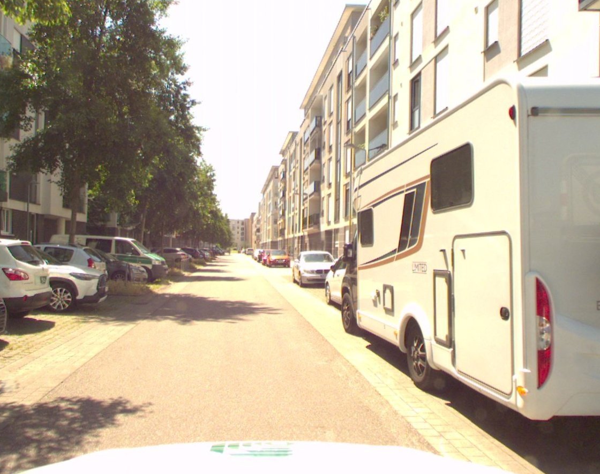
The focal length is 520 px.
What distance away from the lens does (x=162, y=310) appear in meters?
12.4

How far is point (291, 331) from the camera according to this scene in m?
9.40

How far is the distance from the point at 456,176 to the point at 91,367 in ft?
15.9

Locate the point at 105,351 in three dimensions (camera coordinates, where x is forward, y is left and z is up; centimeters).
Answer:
(727, 286, -165)

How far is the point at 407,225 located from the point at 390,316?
1.25 m

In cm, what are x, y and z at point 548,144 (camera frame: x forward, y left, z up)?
(393, -174, 64)

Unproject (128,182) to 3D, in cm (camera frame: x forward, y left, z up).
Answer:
(1806, 619, 190)

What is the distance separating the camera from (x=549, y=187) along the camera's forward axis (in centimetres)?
393

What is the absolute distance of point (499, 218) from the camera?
4.07 m

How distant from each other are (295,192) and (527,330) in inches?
2446

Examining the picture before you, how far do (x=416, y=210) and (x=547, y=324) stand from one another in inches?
88.0

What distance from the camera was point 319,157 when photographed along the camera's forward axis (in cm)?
4664

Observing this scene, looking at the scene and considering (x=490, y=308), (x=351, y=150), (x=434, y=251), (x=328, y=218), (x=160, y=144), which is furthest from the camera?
(x=328, y=218)

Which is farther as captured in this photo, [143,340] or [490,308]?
[143,340]

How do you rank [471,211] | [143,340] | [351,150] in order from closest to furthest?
[471,211] < [143,340] < [351,150]

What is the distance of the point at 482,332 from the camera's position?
4.28 meters

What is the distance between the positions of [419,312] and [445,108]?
81.6 inches

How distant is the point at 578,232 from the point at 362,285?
4213 mm

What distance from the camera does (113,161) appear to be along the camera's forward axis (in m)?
15.9

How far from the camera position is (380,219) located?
7.08 metres

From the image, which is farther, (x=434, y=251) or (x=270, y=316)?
(x=270, y=316)

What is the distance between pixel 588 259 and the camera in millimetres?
3985
